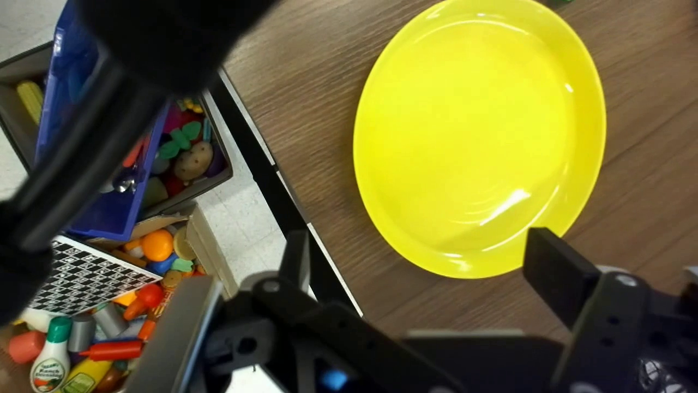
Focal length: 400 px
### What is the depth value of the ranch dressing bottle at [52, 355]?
Roughly 744 millimeters.

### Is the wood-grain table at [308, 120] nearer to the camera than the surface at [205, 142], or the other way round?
The wood-grain table at [308, 120] is nearer the lens.

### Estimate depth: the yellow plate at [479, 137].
Looks like 280 millimeters.

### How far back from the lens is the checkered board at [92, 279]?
About 682 millimeters.

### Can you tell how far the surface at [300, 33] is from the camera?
Around 241 millimeters.

